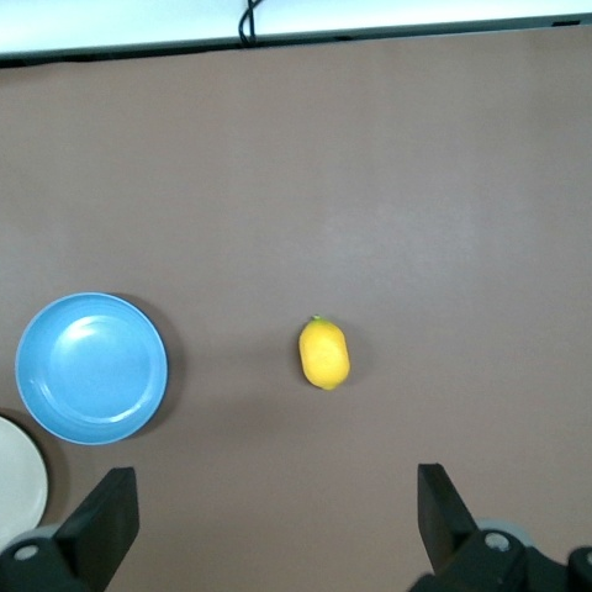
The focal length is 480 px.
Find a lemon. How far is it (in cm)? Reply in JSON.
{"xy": [322, 339], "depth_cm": 57.5}
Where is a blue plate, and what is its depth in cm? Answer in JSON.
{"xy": [91, 360], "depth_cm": 63.2}
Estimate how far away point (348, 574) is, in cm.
63.3
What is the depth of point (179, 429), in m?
0.637
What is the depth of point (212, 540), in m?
0.637
